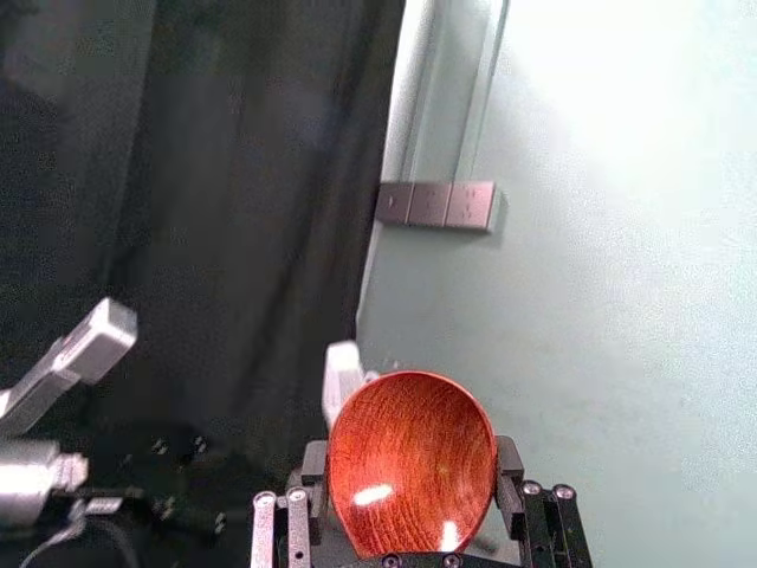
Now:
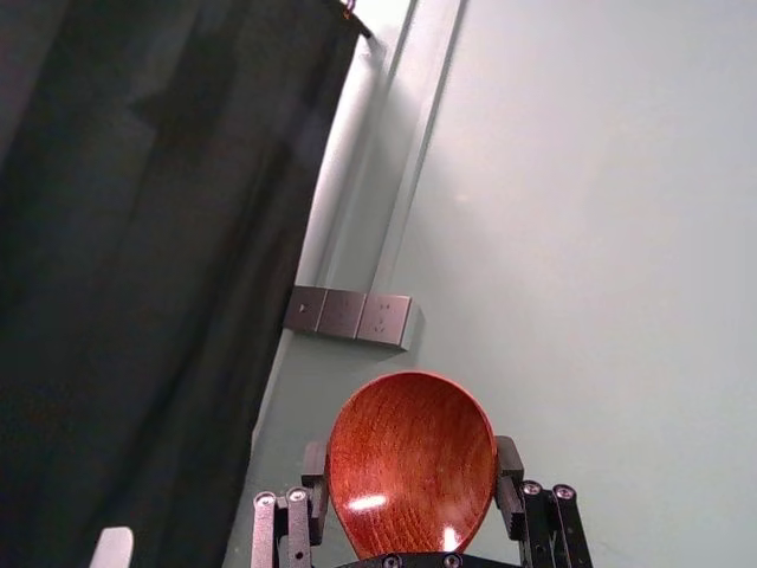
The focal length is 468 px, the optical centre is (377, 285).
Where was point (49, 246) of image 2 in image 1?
[181, 160]
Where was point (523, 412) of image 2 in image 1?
[603, 278]
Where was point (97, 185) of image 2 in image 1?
[209, 101]
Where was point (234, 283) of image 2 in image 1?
[330, 182]
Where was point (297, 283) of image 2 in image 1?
[383, 179]
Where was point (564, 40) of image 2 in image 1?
out of view
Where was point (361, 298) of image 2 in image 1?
[446, 188]
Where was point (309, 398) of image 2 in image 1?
[403, 280]
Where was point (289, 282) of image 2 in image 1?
[375, 182]
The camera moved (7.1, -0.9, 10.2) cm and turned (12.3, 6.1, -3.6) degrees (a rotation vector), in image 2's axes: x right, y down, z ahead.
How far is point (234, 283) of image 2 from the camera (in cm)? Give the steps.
Same point in image 1: (330, 182)
Lens distortion: small
With the camera's turn undone = (330, 182) rotated by (-12.3, -6.1, 3.6) degrees = (284, 279)
Shift in x = 284 - 234 = 50 px
Pixels from centre = 284 - 377 = -93 px
Depth = (focal length * move right - pixels from centre * move ahead) / shift = (468 * 7.1 - (-93) * 10.2) / 50 = (3322.8 - (-948.6)) / 50 = 4271.4 / 50 = 85.4 cm
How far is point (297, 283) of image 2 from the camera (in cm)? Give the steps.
Same point in image 1: (383, 179)
Lens distortion: small
With the camera's turn undone = (383, 179) rotated by (-12.3, -6.1, 3.6) degrees = (337, 280)
Shift in x = 337 - 297 = 40 px
Pixels from centre = 337 - 377 = -40 px
Depth = (focal length * move right - pixels from centre * move ahead) / shift = (468 * 7.1 - (-40) * 10.2) / 40 = (3322.8 - (-408)) / 40 = 3730.8 / 40 = 93.3 cm
